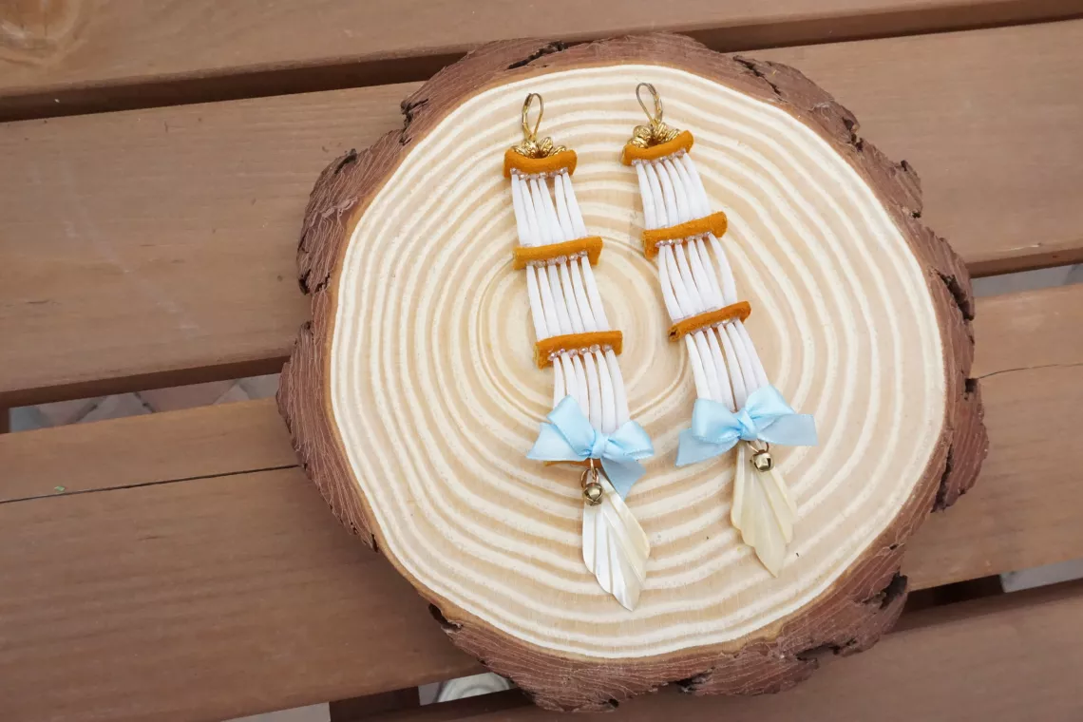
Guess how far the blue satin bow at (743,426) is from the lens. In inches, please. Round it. Roughly 11 in
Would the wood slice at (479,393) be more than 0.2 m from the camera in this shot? Yep
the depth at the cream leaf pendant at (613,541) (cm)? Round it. Roughly 29 cm
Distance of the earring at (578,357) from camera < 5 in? Nope
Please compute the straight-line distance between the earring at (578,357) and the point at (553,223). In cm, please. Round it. Roughly 5 cm
